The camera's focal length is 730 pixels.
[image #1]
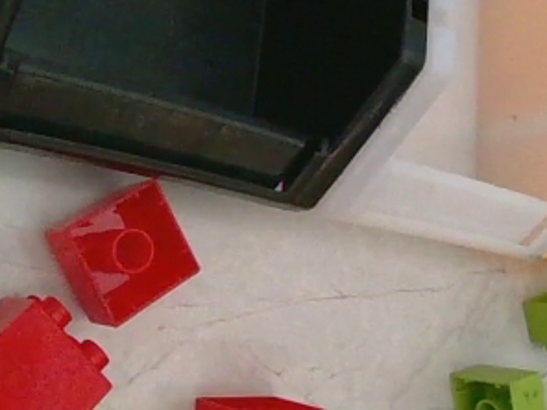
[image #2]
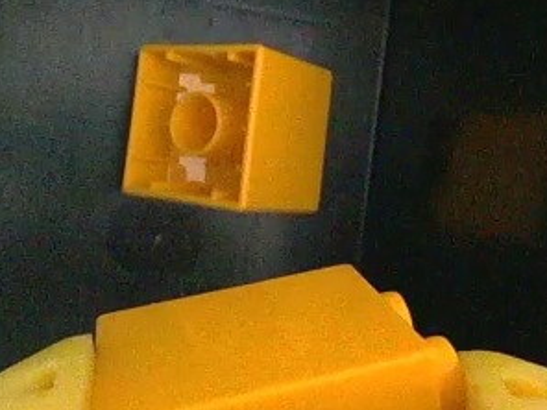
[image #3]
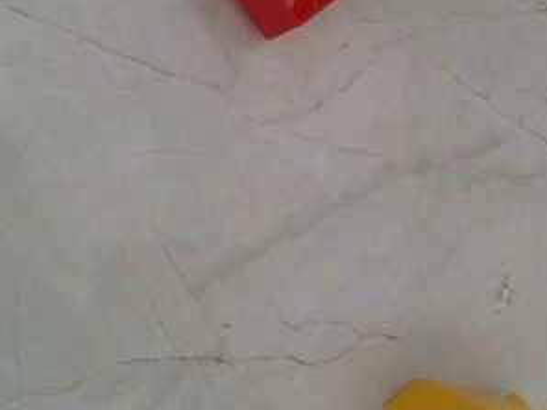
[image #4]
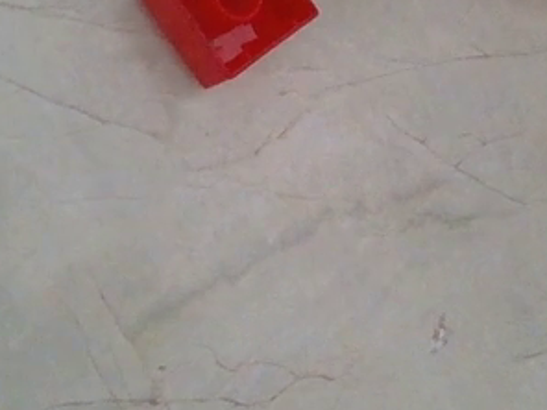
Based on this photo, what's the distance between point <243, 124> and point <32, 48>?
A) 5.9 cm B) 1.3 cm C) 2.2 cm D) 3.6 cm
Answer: A
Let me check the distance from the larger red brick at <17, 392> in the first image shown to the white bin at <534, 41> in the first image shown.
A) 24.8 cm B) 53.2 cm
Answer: A
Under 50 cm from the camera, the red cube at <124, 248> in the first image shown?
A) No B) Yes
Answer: B
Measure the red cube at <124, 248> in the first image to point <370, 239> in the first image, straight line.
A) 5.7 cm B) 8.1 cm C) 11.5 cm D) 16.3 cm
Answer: C
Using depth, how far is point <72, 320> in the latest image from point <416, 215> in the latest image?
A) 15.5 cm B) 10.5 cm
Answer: B
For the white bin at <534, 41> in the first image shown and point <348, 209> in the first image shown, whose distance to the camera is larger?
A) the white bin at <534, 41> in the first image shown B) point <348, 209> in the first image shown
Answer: A
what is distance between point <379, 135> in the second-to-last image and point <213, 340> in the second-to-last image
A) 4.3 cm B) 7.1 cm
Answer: B
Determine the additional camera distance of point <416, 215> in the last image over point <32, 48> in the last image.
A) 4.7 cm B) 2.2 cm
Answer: A
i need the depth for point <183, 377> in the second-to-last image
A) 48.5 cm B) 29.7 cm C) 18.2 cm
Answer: C
